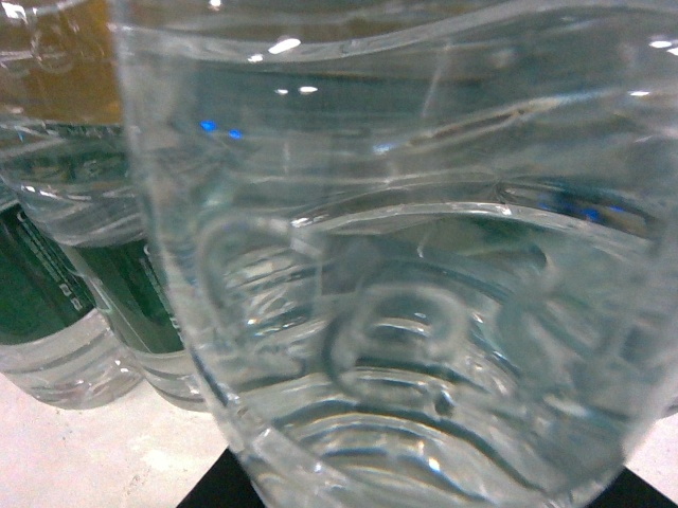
Please tell me the depth of the white shelf at pixel (95, 455) as seen from the camera.
About 19.1cm
Estimate, in the real 3D scene, the distance from the point at (219, 465) to the point at (108, 280).
About 7.4cm
Distance of the point at (219, 465) from the lens?
About 8.1cm
